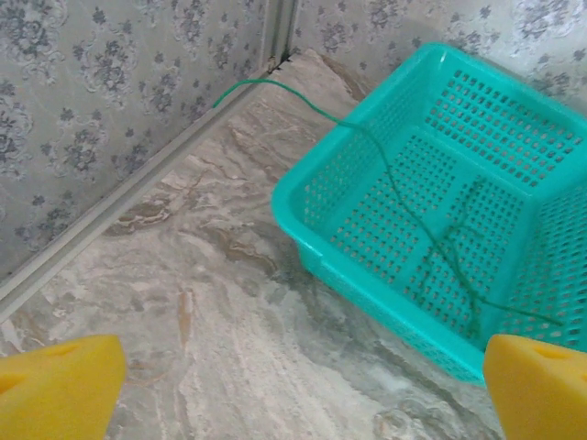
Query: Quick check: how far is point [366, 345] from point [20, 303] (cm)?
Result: 29.6
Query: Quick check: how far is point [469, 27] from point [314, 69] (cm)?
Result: 21.3
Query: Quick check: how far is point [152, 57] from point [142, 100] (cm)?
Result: 4.7
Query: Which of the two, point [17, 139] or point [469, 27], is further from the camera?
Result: point [469, 27]
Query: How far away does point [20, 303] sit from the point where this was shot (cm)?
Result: 29.3
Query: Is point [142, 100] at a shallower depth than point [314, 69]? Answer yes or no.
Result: Yes
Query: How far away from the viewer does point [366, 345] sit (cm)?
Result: 32.7
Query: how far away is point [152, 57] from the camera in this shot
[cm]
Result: 36.5
